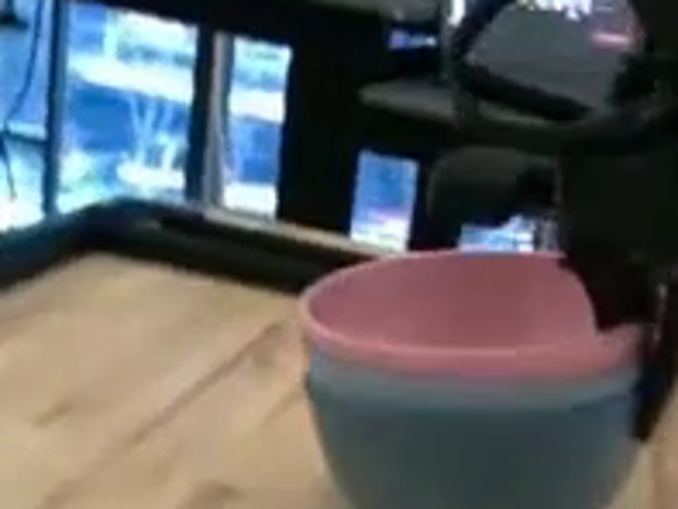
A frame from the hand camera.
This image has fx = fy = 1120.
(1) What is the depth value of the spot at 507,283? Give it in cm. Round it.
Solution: 52 centimeters from the camera.
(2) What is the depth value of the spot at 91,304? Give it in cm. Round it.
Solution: 72 centimeters from the camera.
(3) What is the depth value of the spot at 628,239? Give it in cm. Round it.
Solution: 39 centimeters from the camera.
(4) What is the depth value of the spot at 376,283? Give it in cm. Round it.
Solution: 51 centimeters from the camera.
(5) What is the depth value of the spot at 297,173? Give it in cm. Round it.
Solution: 115 centimeters from the camera.
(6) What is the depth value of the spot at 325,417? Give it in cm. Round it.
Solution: 43 centimeters from the camera.
